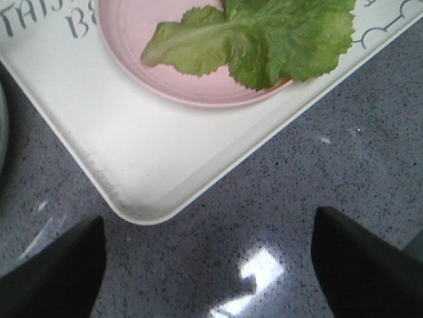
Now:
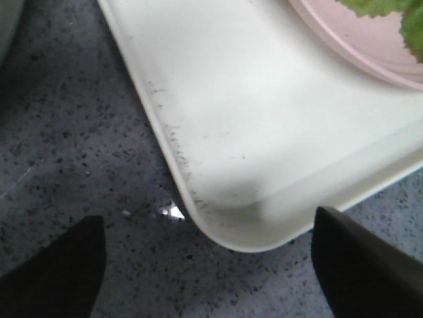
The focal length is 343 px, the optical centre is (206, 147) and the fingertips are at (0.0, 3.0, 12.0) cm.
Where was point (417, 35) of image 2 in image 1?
[239, 73]
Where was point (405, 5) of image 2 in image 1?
[224, 61]
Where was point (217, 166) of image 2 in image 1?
[133, 184]
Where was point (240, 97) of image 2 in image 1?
[139, 144]
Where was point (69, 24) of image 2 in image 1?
[38, 137]
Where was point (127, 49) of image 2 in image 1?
[66, 138]
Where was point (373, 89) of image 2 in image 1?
[224, 113]
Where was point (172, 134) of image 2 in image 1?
[102, 174]
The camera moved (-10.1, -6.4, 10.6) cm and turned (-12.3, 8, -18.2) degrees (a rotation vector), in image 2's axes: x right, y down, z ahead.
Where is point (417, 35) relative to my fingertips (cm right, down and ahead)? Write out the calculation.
In image 1: (239, 73)
Lens distortion: small
Corrected for the turn = (239, 73) rotated by (12.3, -8, 18.2) degrees = (227, 1)
Shift in x = 227 - 417 = -190 px
Pixels from centre = 227 - 206 = 21 px
Depth = (focal length · move right - pixels from centre · move ahead) / shift = (343 · (-10.1) - 21 · 10.6) / (-190) = (-3464.3 - 222.6) / (-190) = -3686.9 / (-190) = 19.4 cm
Right of the camera = (x - centre x) · depth / focal length = (417 - 206) · 19.4 / 343 = 11.9 cm
Down from the camera = (y - centre y) · depth / focal length = (35 - 147) · 19.4 / 343 = -6.3 cm
Offset = (right, down, depth) - fingertips = (11.9, -6.3, 19.4) - (0.0, 3.0, 12.0) = (11.9, -9.3, 7.4) cm
Between the fingers? no
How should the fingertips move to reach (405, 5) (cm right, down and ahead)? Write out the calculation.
In image 1: (224, 61)
Lens distortion: small
Corrected for the turn = (224, 61) rotated by (12.3, -8, 18.2) degrees = (216, -18)
Shift in x = 216 - 405 = -189 px
Pixels from centre = 216 - 206 = 10 px
Depth = (focal length · move right - pixels from centre · move ahead) / shift = (343 · (-10.1) - 10 · 10.6) / (-189) = (-3464.3 - 106) / (-189) = -3570.3 / (-189) = 18.9 cm
Right of the camera = (x - centre x) · depth / focal length = (405 - 206) · 18.9 / 343 = 11.0 cm
Down from the camera = (y - centre y) · depth / focal length = (5 - 147) · 18.9 / 343 = -7.8 cm
Offset = (right, down, depth) - fingertips = (11.0, -7.8, 18.9) - (0.0, 3.0, 12.0) = (11.0, -10.8, 6.9) cm
Between the fingers? no
